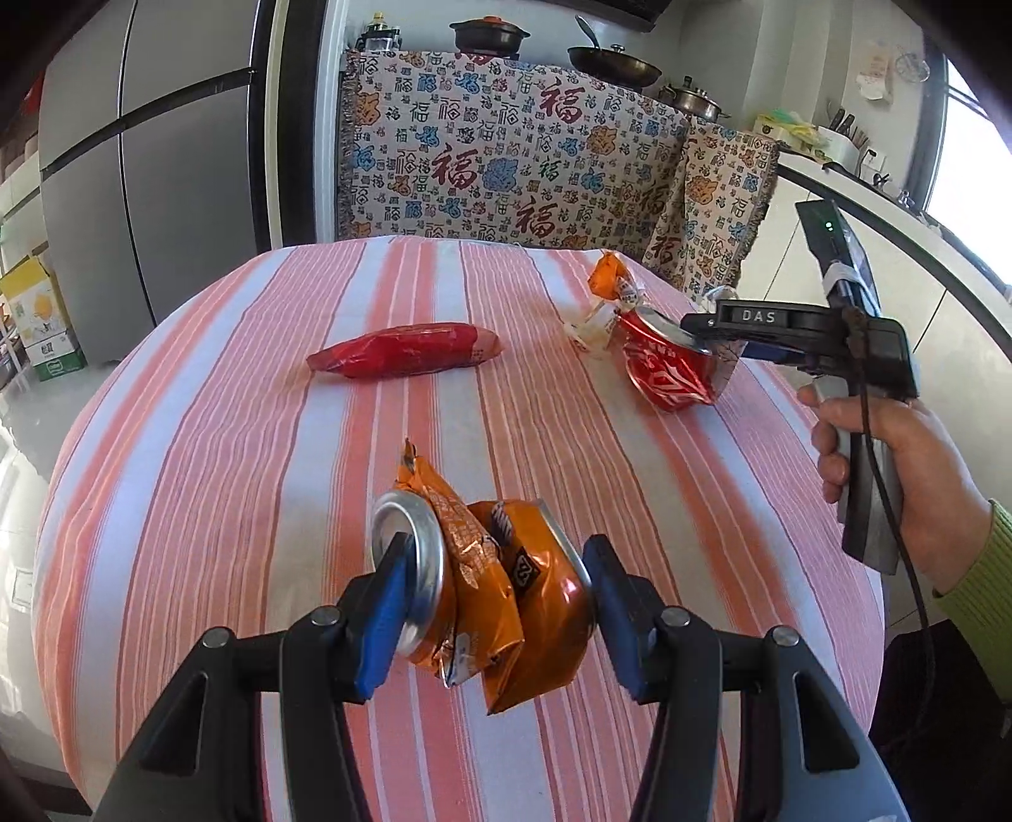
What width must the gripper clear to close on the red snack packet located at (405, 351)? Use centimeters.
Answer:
3.4cm
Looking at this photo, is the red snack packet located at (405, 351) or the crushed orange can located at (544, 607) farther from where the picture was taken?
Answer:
the red snack packet
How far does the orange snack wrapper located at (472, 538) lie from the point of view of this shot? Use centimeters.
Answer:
10.7cm
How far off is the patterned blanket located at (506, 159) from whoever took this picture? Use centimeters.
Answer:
82.7cm
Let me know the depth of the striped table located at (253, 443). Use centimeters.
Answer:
19.8cm
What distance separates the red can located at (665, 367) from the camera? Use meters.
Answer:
0.241m
